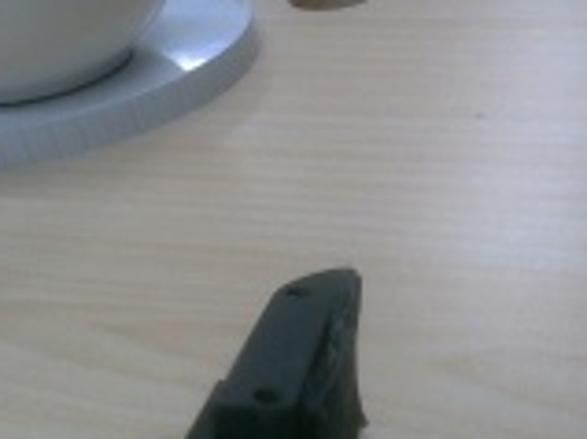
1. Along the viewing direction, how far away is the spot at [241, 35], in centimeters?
35.6 centimeters
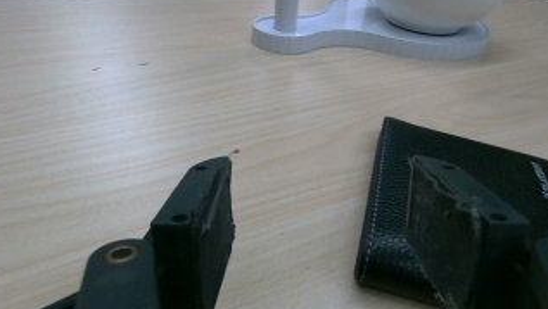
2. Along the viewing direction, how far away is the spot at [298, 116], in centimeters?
24.0 centimeters
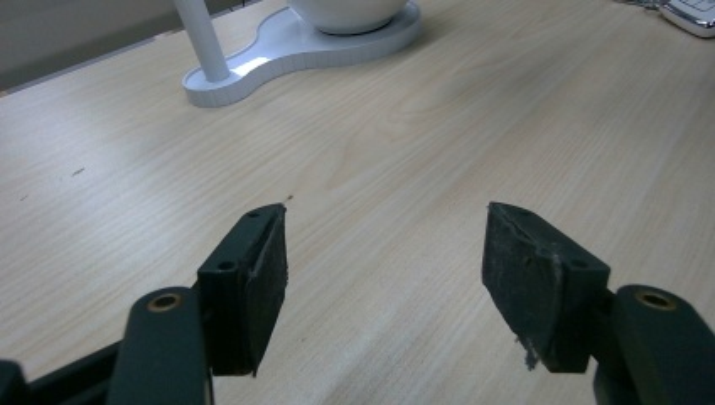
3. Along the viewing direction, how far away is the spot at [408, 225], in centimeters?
18.3 centimeters
